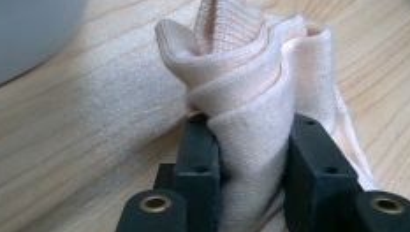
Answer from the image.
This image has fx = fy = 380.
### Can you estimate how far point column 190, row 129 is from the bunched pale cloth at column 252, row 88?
1.8 cm.

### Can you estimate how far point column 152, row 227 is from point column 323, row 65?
6.1 cm.

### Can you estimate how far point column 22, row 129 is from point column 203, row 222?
6.3 cm.

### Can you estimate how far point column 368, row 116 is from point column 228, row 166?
8.6 cm.

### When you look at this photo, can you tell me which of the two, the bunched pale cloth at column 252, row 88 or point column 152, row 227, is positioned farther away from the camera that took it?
The bunched pale cloth at column 252, row 88.

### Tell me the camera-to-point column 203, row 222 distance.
7.5 cm.

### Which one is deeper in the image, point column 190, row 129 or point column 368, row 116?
Point column 368, row 116.

